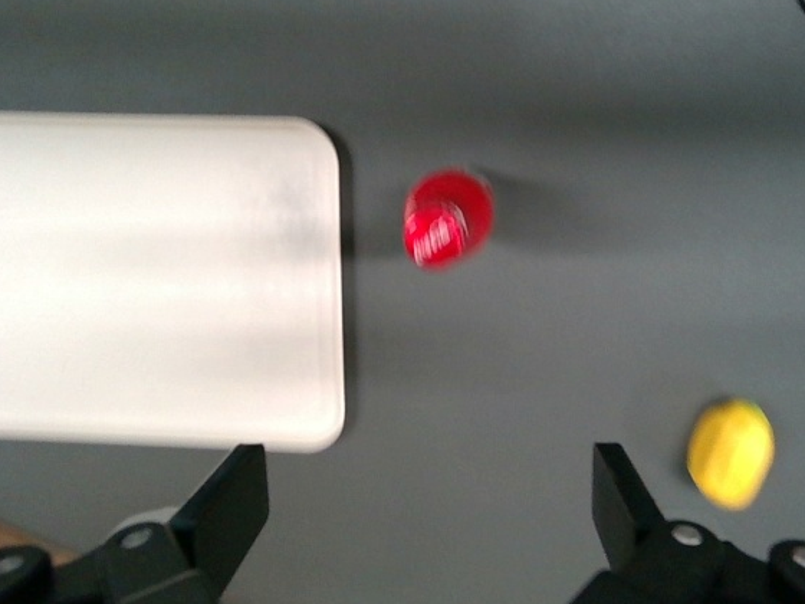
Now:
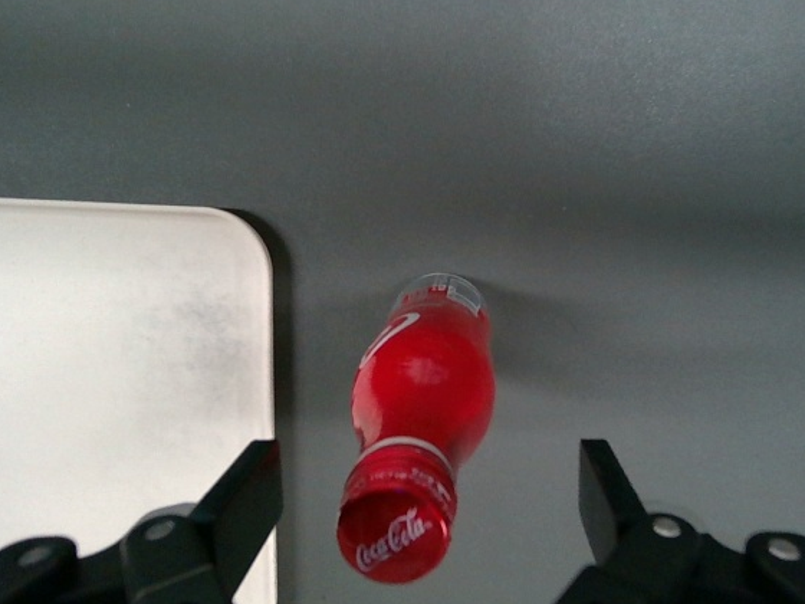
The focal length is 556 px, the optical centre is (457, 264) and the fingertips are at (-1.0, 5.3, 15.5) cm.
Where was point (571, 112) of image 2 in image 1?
[549, 45]
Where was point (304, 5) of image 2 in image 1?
out of view
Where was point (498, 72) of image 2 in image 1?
[496, 17]
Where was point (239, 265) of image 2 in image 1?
[316, 162]
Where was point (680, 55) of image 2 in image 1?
[629, 0]
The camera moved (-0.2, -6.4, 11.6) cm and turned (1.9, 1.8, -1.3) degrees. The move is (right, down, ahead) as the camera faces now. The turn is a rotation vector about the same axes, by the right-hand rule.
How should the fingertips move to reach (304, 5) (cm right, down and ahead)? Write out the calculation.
Same point in image 1: out of view, so can't triangulate
Estimated depth ≈ 27.4 cm
Right of the camera ≈ -7.7 cm
Down from the camera ≈ -12.9 cm
Offset = (right, down, depth) - fingertips = (-7.7, -12.9, 27.4) - (-1.0, 5.3, 15.5) = (-6.7, -18.2, 11.9) cm
Between the fingers? no
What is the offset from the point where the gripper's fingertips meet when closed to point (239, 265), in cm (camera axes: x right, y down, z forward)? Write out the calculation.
Same point in image 1: (316, 162)
Lens distortion: small
With the camera's turn undone = (316, 162) rotated by (-1.9, -1.8, 1.3) degrees = (300, 177)
Shift in y = 177 - 265 = -88 px
Pixels from centre = 177 - 264 = -87 px
Depth = (focal length * move down - pixels from centre * move ahead) / shift = (556 * (-6.4) - (-87) * 11.6) / (-88) = (-3558.4 - (-1009.2)) / (-88) = -2549.2 / (-88) = 29.0 cm
Right of the camera = (x - centre x) * depth / focal length = (239 - 457) * 29.0 / 556 = -11.4 cm
Down from the camera = (y - centre y) * depth / focal length = (265 - 264) * 29.0 / 556 = 0.1 cm
Offset = (right, down, depth) - fingertips = (-11.4, 0.1, 29.0) - (-1.0, 5.3, 15.5) = (-10.4, -5.2, 13.5) cm
Between the fingers? no
